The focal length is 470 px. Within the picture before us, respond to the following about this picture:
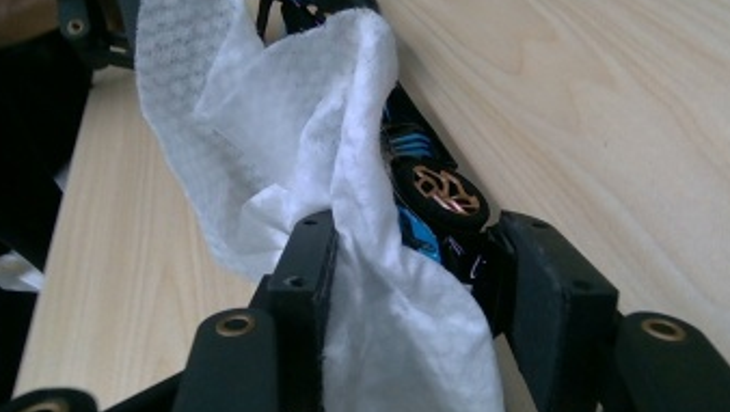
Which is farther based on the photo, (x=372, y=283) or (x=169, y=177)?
(x=169, y=177)

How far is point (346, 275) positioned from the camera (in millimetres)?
89

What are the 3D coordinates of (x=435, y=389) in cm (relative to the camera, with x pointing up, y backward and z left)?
(-3.2, -8.1, -1.2)

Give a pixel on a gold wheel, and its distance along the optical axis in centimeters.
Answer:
[439, 199], 10.5 centimeters

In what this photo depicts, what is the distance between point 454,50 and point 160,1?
5.43 inches

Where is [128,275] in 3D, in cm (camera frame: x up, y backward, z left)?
(-3.0, -20.3, 10.2)

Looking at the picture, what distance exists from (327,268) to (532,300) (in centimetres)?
3.6

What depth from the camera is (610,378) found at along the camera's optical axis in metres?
0.065

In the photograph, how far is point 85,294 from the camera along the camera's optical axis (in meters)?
0.205

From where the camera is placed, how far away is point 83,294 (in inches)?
8.10

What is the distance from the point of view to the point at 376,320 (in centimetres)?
8.6

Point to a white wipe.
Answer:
[284, 117]

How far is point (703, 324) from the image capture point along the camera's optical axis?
0.370 feet

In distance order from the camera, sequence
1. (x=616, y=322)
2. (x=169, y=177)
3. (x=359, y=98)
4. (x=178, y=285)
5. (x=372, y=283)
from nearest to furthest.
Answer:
1. (x=616, y=322)
2. (x=372, y=283)
3. (x=359, y=98)
4. (x=178, y=285)
5. (x=169, y=177)

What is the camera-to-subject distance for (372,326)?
0.086 metres

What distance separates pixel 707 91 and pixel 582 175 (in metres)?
0.051

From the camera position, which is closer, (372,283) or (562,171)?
(372,283)

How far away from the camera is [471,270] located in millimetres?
97

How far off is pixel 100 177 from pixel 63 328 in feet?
0.313
